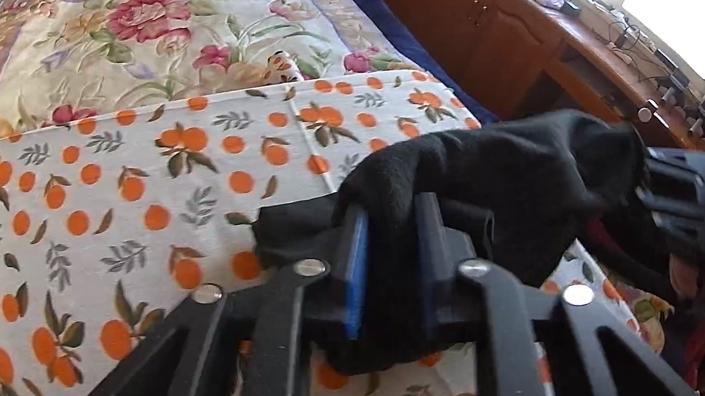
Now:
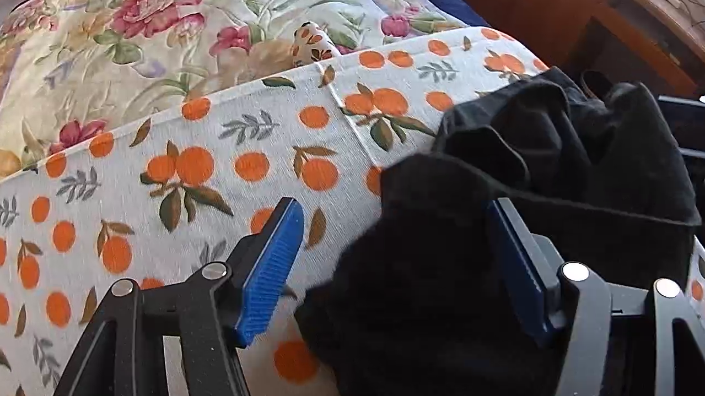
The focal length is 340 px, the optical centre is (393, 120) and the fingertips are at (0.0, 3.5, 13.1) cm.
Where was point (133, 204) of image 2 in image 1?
[148, 158]
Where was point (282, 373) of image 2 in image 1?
[235, 272]
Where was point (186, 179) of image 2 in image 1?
[188, 146]
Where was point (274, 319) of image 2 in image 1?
[236, 238]
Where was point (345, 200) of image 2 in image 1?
[291, 172]
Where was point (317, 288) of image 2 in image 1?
[267, 219]
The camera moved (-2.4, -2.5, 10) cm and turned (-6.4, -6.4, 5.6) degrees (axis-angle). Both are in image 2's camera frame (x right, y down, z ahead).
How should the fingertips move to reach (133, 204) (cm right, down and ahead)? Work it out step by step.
In image 1: (148, 158)
Lens distortion: noticeable, but triangulation still works here
Corrected for the turn = (148, 158) rotated by (6.4, 6.4, -5.6) degrees = (206, 139)
Shift in x = 206 − 133 = 73 px
Pixels from centre = 206 − 393 = -187 px
Depth = (focal length × move right − pixels from centre × move ahead) ÷ shift = (340 × (-2.4) − (-187) × 10) ÷ 73 = (-816 − (-1870)) ÷ 73 = 1054 ÷ 73 = 14.4 cm
Right of the camera ≈ -14.5 cm
Down from the camera ≈ 4.7 cm
From the fingertips = (right, down, depth) − fingertips = (-14.5, 4.7, 14.4) − (0.0, 3.5, 13.1) = (-14.5, 1.2, 1.3) cm
Between the fingers? no
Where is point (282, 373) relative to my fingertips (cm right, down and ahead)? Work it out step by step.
In image 1: (235, 272)
Lens distortion: too large to triangulate
Depth by eye ≈ 11.4 cm
Right of the camera ≈ -4.9 cm
Down from the camera ≈ 11.2 cm
From the fingertips = (right, down, depth) − fingertips = (-4.9, 11.2, 11.4) − (0.0, 3.5, 13.1) = (-4.9, 7.7, -1.7) cm
Between the fingers? no
